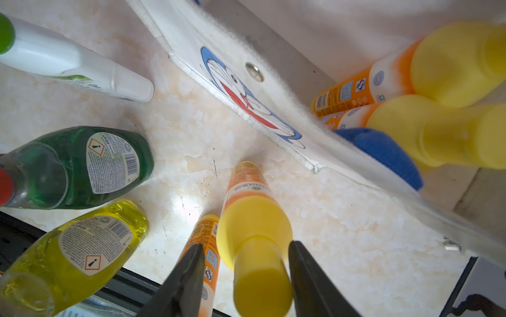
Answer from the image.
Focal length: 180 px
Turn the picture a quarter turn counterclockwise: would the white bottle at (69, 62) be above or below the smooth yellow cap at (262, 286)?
below
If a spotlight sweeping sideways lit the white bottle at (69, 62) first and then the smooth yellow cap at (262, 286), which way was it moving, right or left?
right
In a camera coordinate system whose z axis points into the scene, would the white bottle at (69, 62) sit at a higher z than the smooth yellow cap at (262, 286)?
yes
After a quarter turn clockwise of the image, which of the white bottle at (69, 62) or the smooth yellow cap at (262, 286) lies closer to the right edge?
the white bottle
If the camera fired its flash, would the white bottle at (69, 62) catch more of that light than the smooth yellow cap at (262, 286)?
no
